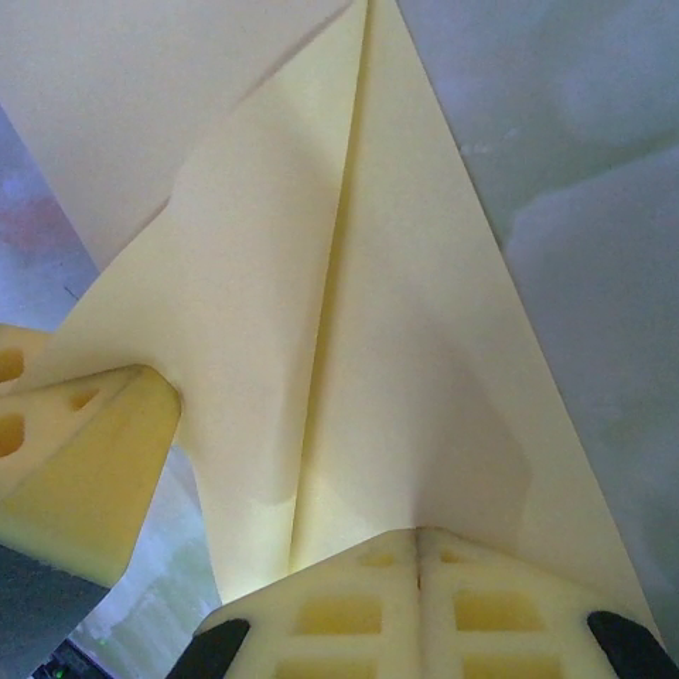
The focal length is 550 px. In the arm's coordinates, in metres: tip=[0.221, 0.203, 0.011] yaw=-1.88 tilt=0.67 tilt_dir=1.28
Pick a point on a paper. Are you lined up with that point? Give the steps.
Paper: at (430, 409)
Going straight down, the gripper lands at: (424, 550)
Gap right in the picture ~ 0.002 m
Gap up in the picture ~ 0.029 m
Picture right, in the arm's axes = (cos(yaw), sin(yaw)) = (cos(-1.88), sin(-1.88)) = (-0.304, -0.953)
Picture up, in the arm's axes = (-sin(yaw), cos(yaw)) = (0.953, -0.304)
Move = gap right * picture right + gap up * picture up = 0.002 * (-0.304, -0.953) + 0.029 * (0.953, -0.304) = (0.027, -0.011) m
New position = tip + move = (0.221, 0.203) + (0.027, -0.011) = (0.248, 0.192) m
Length of the move = sqrt(0.027**2 + (-0.011)**2) = 0.029 m
Lined up (within 0.02 m)? 0.029 >= 0.02, so no
